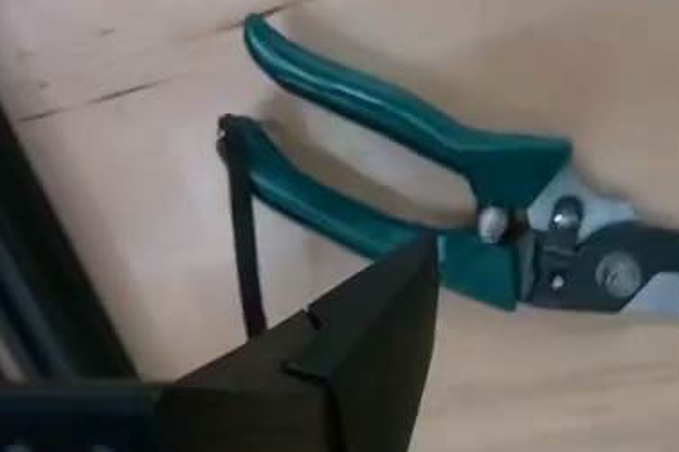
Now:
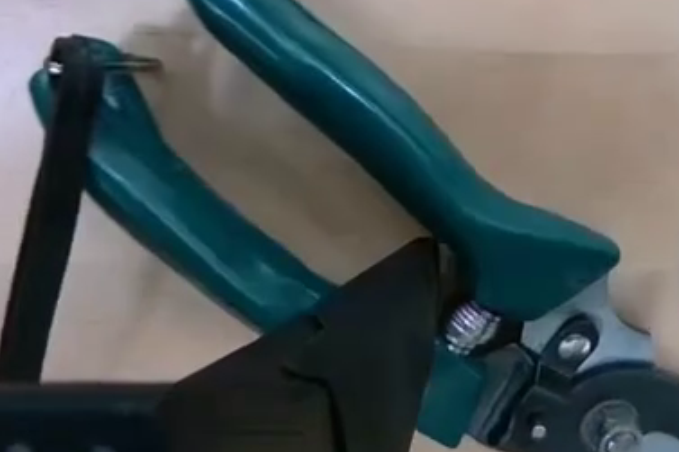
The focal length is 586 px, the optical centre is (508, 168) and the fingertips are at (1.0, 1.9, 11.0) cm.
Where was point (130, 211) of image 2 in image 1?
[283, 203]
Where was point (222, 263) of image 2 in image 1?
[339, 222]
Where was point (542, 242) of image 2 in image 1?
[510, 152]
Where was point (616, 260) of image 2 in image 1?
[566, 150]
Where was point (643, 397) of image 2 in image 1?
[634, 244]
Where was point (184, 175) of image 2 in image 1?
[303, 177]
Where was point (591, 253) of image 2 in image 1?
[548, 151]
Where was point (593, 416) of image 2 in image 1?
[595, 266]
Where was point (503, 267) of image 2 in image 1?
[490, 177]
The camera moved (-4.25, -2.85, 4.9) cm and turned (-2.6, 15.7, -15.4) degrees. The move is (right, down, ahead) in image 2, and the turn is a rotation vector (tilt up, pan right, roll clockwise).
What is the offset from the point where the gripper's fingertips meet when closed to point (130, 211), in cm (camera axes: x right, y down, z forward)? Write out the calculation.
In image 1: (283, 203)
Lens distortion: small
Without the rotation = (283, 203) rotated by (2.6, -15.7, 15.4) degrees = (75, 85)
Shift in y = 85 − 211 = -126 px
Pixels from centre = 85 − 168 = -83 px
Depth = (focal length × move down − pixels from centre × move ahead) / shift = (586 × (-2.85) − (-83) × 4.9) / (-126) = (-1670.1 − (-406.7)) / (-126) = -1263.4 / (-126) = 10.0 cm
Right of the camera = (x − centre x) × depth / focal length = (130 − 508) × 10.0 / 586 = -6.5 cm
Down from the camera = (y − centre y) × depth / focal length = (211 − 168) × 10.0 / 586 = 0.7 cm
Offset = (right, down, depth) − fingertips = (-6.5, 0.7, 10.0) − (1.0, 1.9, 11.0) = (-7.5, -1.2, -1.0) cm
Is that point where the fingertips would close? no
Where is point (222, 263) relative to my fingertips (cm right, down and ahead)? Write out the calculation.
In image 1: (339, 222)
Lens distortion: small
Without the rotation = (339, 222) rotated by (2.6, -15.7, 15.4) degrees = (141, 124)
Shift in y = 124 − 263 = -139 px
Pixels from centre = 124 − 168 = -44 px
Depth = (focal length × move down − pixels from centre × move ahead) / shift = (586 × (-2.85) − (-44) × 4.9) / (-139) = (-1670.1 − (-215.6)) / (-139) = -1454.5 / (-139) = 10.5 cm
Right of the camera = (x − centre x) × depth / focal length = (222 − 508) × 10.5 / 586 = -5.1 cm
Down from the camera = (y − centre y) × depth / focal length = (263 − 168) × 10.5 / 586 = 1.7 cm
Offset = (right, down, depth) − fingertips = (-5.1, 1.7, 10.5) − (1.0, 1.9, 11.0) = (-6.1, -0.2, -0.5) cm
Is that point where the fingertips would close? no
